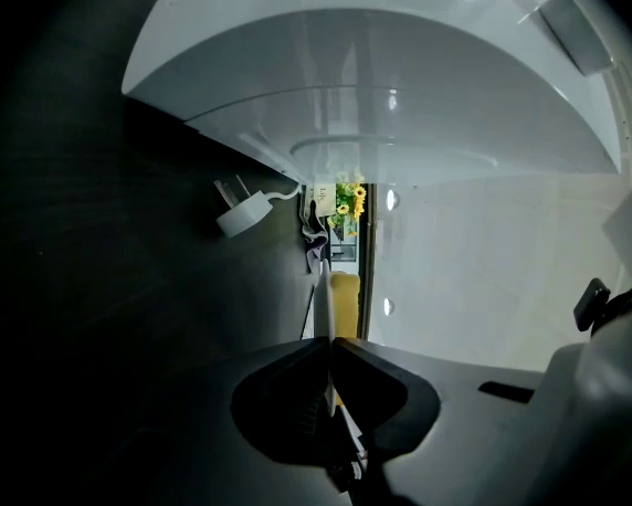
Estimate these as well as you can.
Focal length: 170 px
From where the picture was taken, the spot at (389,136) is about 9.9 cm away.
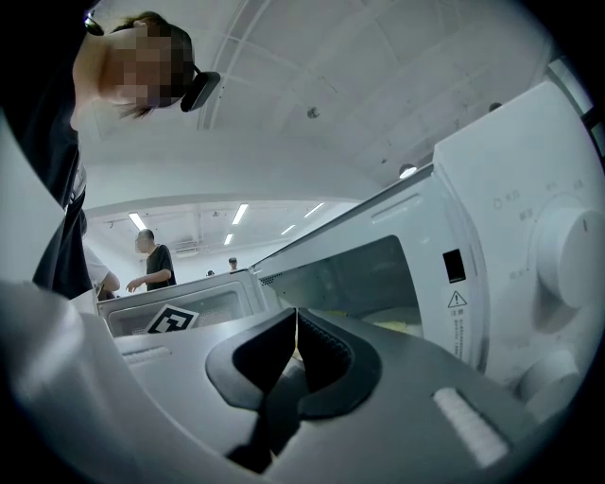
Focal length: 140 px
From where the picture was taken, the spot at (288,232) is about 671.3 cm away.
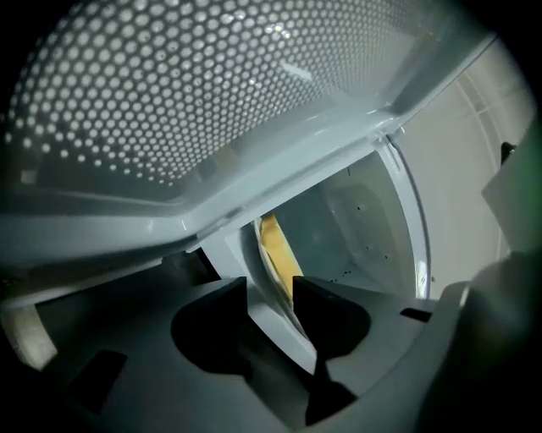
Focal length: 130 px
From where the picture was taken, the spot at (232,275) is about 11.4 cm away.
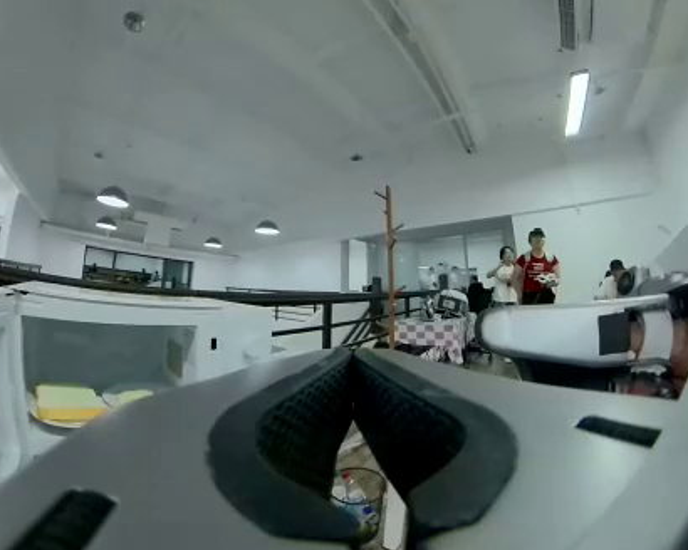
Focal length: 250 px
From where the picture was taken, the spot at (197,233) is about 600.0 cm away.
